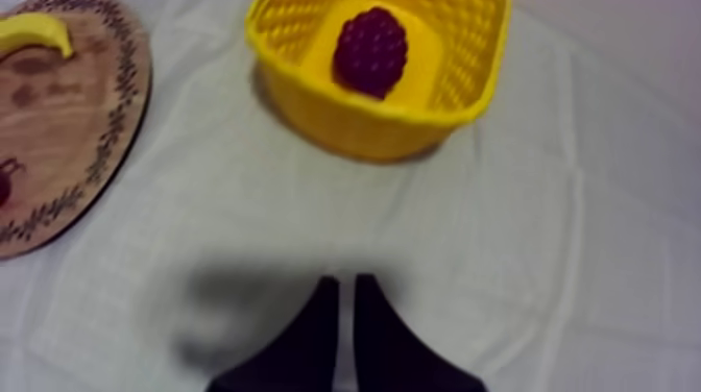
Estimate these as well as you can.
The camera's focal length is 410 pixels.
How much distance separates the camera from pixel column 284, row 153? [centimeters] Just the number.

32.9

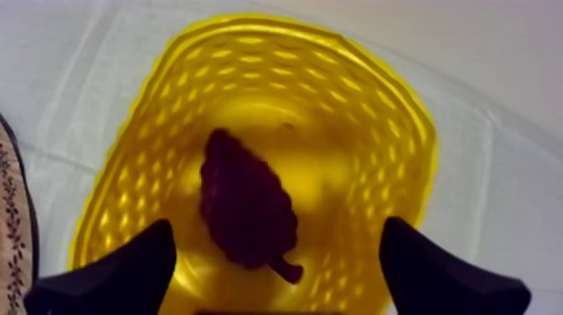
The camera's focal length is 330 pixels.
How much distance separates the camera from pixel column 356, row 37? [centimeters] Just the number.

31.1

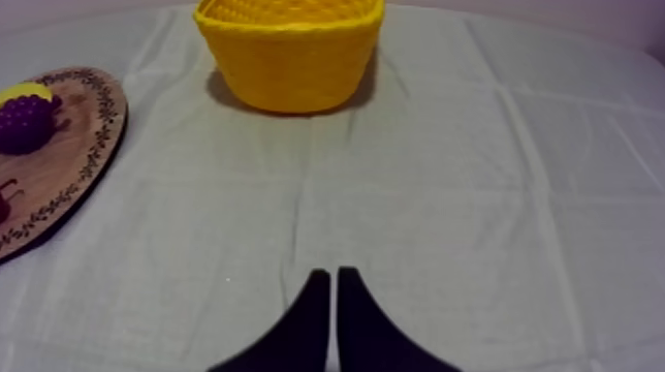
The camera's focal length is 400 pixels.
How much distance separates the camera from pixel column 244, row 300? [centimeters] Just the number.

27.0

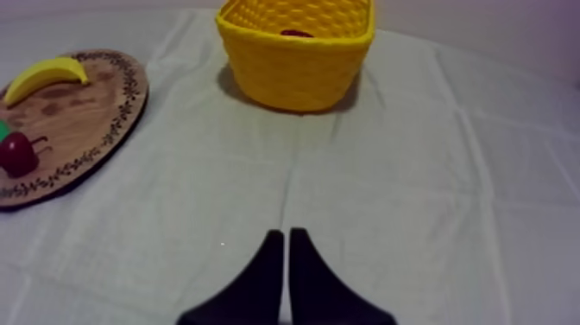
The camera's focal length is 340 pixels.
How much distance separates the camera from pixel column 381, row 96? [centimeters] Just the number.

44.2

